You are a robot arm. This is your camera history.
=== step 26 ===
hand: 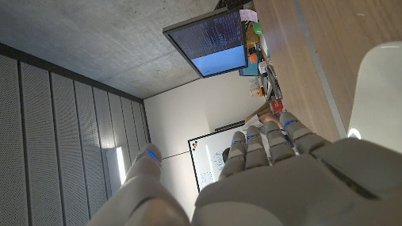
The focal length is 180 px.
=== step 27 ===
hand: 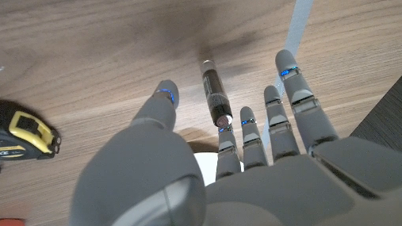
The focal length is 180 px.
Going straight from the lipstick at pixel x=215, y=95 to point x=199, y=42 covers 5.9 cm.
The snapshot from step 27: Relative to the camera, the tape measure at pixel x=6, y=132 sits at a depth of 17.9 cm.
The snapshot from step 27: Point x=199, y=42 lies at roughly 18.5 cm from the camera.
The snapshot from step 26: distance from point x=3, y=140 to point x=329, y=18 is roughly 165.1 cm
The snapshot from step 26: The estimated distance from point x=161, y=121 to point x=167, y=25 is 135.6 cm.
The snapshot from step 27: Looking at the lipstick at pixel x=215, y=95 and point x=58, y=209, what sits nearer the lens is the lipstick at pixel x=215, y=95.
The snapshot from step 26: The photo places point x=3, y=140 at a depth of 112.3 cm.
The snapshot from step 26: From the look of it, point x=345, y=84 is 19.8 cm from the camera.
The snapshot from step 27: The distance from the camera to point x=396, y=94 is 95.2 cm.
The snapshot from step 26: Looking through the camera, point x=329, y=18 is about 20.1 cm away.
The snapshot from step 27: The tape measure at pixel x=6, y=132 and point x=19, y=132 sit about 0.8 cm from each other.
